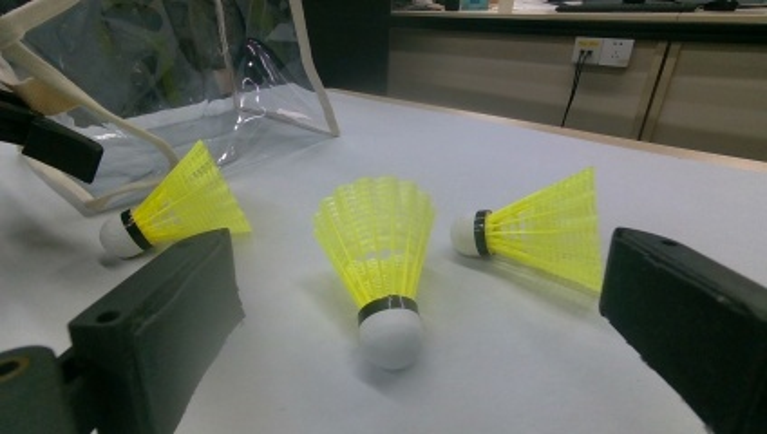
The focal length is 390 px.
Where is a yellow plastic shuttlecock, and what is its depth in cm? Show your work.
Position in the image: (373, 221)
Edges: (374, 179), (374, 362)
Apparent size = 362 - 179 = 183 px
Actual size ≈ 8.2 cm
Depth = focal length * actual size / apparent size = 390 * 8.2 / 183 = 17.5 cm
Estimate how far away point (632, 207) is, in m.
0.284
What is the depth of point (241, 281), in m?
0.219
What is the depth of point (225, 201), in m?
0.236
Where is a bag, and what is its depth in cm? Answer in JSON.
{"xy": [158, 75], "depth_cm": 30.8}
